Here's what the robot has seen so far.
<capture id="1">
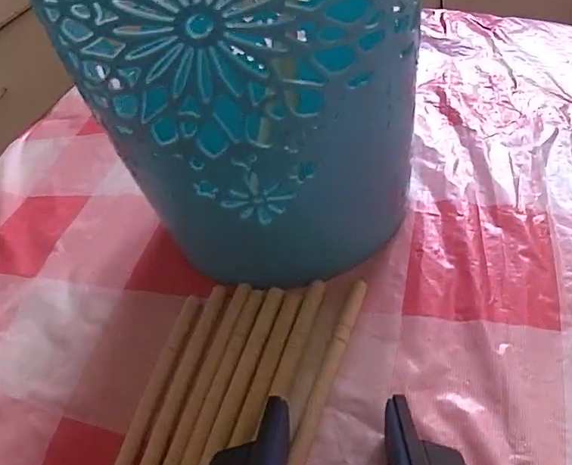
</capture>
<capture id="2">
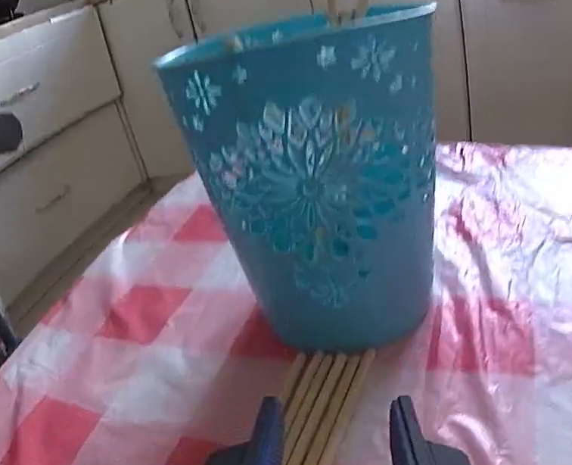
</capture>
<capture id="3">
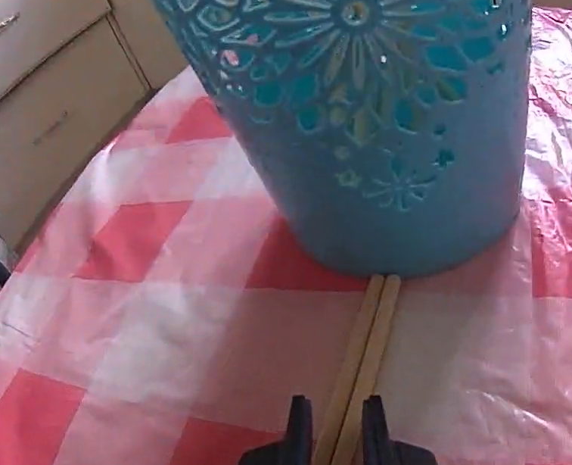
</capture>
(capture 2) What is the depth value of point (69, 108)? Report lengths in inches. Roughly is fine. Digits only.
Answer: 51
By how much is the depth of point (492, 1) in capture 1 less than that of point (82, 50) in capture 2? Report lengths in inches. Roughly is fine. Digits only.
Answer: 16
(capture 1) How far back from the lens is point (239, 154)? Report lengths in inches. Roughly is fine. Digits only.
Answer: 5
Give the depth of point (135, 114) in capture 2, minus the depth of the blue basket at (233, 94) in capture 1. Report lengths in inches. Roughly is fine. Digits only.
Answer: 56
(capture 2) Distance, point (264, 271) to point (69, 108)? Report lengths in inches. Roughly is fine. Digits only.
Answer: 52
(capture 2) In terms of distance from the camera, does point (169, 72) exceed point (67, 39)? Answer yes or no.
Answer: No
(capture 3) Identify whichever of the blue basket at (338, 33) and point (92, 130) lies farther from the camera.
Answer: point (92, 130)
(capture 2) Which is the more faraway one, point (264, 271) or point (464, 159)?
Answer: point (464, 159)
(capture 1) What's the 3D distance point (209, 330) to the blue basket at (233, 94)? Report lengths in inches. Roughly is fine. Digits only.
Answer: 3
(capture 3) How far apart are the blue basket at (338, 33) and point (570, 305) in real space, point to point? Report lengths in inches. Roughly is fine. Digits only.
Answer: 4
